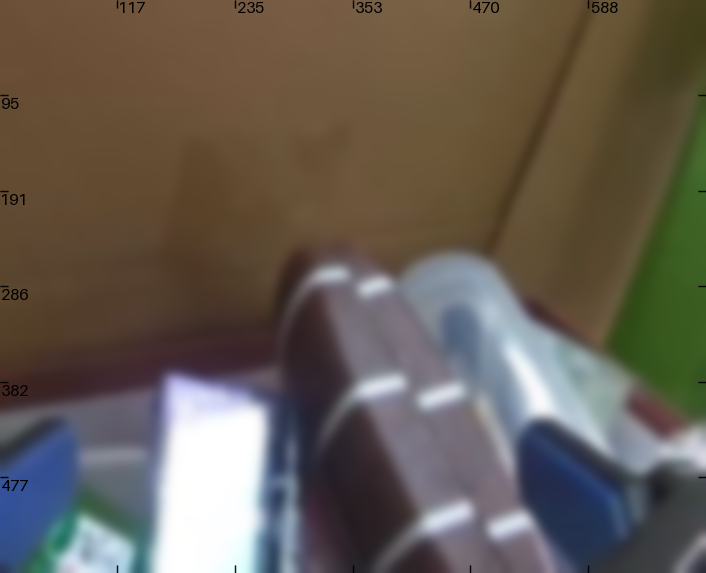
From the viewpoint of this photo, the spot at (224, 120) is 24.8 centimetres away.
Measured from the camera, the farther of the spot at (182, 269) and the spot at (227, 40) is the spot at (182, 269).
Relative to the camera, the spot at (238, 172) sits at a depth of 26.4 centimetres.
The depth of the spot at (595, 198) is 43.1 centimetres.
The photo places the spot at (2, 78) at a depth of 19.1 centimetres.
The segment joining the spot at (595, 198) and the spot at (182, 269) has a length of 25.3 centimetres.
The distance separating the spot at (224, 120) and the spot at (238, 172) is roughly 2.1 centimetres.
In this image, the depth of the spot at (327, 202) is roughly 30.1 centimetres.
